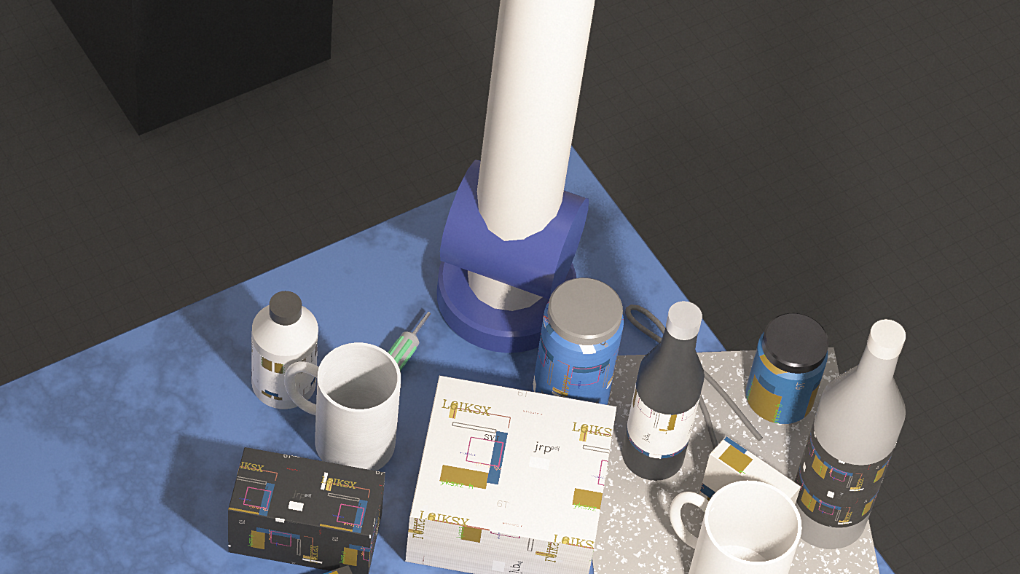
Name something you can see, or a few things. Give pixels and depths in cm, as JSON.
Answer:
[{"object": "jar", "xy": [787, 368], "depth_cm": 252.6}]

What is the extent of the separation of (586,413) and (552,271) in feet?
0.451

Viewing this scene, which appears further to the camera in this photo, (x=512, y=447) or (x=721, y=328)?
(x=721, y=328)

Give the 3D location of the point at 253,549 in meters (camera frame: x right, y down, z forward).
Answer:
(-0.234, 0.239, 2.464)

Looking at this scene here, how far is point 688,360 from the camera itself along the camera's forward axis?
2.421 m

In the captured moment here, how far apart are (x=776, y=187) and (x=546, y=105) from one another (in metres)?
1.380

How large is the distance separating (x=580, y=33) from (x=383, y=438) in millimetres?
441

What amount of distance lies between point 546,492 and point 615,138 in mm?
1355

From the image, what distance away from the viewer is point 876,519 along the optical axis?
3.409 meters

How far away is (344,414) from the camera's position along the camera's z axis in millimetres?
2451

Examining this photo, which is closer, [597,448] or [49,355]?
[597,448]

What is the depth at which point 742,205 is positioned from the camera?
3.683 m

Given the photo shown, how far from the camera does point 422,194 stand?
365.1 cm

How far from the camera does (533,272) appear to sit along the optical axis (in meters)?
2.531

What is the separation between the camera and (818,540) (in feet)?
8.261

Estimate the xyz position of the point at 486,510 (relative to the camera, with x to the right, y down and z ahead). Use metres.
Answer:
(-0.021, 0.201, 2.426)

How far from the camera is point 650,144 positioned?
3.732 meters
